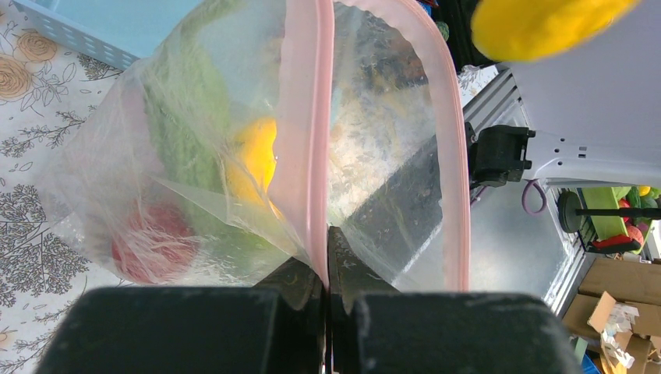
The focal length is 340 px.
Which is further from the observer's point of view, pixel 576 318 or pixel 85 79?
pixel 576 318

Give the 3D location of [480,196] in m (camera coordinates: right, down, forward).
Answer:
(0.301, 0.012, 0.677)

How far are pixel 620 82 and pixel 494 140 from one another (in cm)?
36.7

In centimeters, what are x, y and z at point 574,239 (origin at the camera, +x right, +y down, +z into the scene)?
(66.1, 13.4, 90.6)

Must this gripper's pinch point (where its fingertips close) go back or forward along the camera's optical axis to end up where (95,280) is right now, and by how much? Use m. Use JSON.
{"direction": "forward", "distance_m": 0.180}

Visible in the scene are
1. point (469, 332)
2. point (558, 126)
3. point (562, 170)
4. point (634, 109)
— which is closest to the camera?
point (469, 332)

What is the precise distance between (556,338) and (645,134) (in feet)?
2.887

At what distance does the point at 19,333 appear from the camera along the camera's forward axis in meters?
0.299

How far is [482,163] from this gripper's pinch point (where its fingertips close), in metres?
0.426

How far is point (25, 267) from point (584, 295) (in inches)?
45.21

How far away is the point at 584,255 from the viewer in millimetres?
935

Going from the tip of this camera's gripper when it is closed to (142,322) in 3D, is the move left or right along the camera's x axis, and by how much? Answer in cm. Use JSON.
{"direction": "left", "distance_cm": 1.6}

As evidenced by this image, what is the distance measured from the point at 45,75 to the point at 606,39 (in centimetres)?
84.6

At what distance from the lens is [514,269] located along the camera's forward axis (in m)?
0.740

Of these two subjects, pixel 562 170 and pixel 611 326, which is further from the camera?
pixel 611 326

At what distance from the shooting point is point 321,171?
0.075m

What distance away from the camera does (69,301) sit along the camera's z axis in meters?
0.318

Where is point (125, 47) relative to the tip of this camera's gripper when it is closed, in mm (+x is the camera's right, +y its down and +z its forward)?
(-185, -147, 150)

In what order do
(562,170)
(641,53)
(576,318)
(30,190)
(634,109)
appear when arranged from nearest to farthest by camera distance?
(30,190) < (562,170) < (641,53) < (634,109) < (576,318)

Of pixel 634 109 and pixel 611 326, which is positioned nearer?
pixel 634 109

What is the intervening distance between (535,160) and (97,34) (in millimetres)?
529

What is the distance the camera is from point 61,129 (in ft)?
1.039

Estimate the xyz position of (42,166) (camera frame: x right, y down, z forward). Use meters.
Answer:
(-0.270, -0.023, 0.309)

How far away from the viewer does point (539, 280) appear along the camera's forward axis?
0.798 meters

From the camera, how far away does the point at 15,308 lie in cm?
29.7

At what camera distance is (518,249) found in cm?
75.0

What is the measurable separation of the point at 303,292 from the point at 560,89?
841mm
